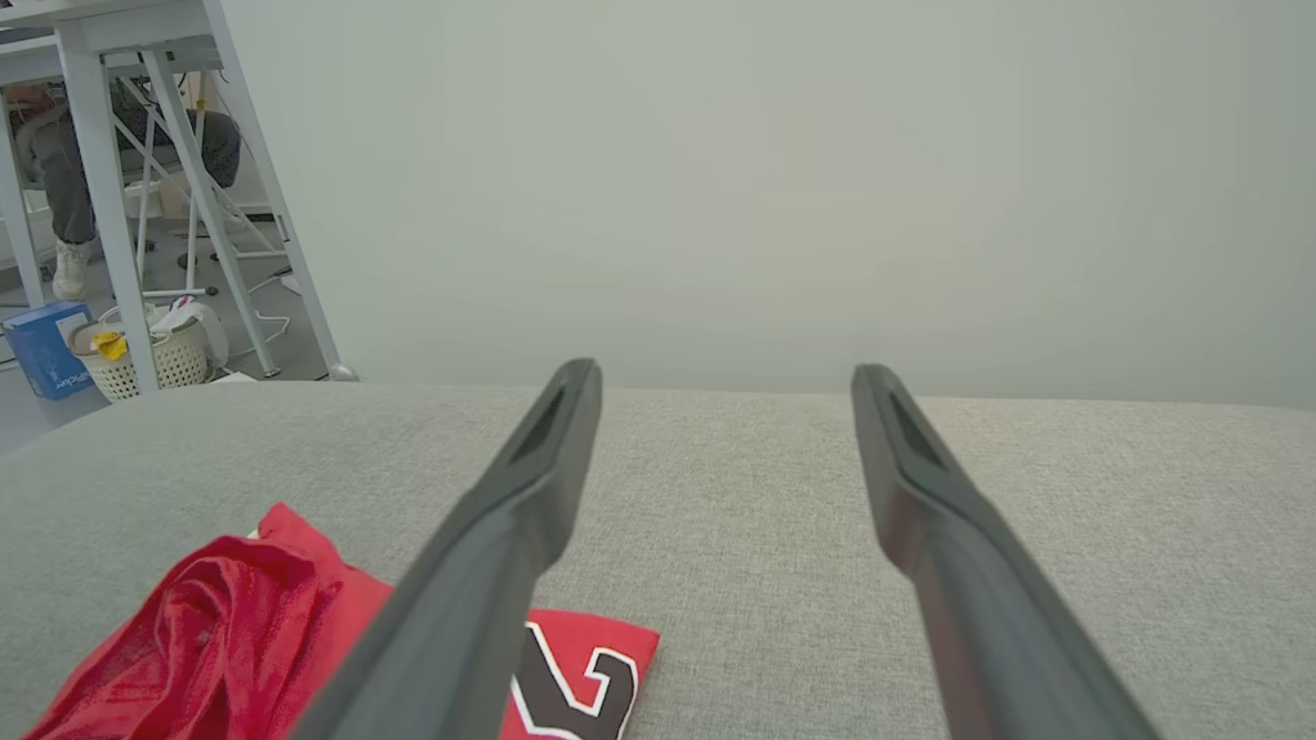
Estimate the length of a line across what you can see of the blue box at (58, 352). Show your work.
Real span ≈ 17.4 cm
Endpoints: (41, 308), (73, 392)
Apparent span = √((73 − 41)² + (392 − 308)²) = 90 px
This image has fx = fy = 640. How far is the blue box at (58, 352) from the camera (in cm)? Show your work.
Distance from the camera = focal length × real span / apparent span = 640 × 17.4 / 90 = 123.7 cm
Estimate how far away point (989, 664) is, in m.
0.063
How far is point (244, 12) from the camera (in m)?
0.648
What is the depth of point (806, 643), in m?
0.251
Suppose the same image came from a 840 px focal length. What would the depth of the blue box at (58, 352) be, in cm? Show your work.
Distance from the camera = focal length × real span / apparent span = 840 × 17.4 / 90 = 162.4 cm
